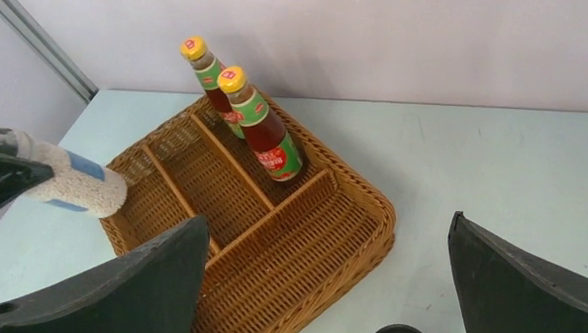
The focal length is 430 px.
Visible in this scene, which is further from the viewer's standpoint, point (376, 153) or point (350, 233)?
point (376, 153)

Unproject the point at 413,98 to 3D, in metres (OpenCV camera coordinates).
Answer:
(0.185, -0.104, 0.647)

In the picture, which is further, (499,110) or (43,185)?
(499,110)

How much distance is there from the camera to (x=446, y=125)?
0.604m

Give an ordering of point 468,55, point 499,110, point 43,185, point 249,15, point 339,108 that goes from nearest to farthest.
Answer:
point 43,185 < point 468,55 < point 499,110 < point 249,15 < point 339,108

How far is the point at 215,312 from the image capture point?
1.753 feet

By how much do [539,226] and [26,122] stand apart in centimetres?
90.8

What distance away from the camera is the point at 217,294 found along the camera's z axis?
54.7 cm

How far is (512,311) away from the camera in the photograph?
94 mm

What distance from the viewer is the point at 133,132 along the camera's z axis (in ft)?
2.673

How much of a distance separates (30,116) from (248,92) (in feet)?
1.940

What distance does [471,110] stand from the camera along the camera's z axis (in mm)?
605

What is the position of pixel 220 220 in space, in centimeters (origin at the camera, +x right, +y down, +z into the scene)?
(-10.3, 7.7, 61.7)

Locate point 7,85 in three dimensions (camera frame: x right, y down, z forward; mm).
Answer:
(-526, -148, 834)

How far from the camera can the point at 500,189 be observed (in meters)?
0.518

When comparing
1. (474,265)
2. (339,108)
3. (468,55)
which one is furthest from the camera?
(339,108)

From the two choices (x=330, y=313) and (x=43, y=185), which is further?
(x=330, y=313)

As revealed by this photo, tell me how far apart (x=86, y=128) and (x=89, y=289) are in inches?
34.07

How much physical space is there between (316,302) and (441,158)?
0.271 m

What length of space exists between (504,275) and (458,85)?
0.550 m

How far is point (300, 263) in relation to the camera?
537 millimetres

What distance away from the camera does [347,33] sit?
59.6 cm

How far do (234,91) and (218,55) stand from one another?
26.6cm
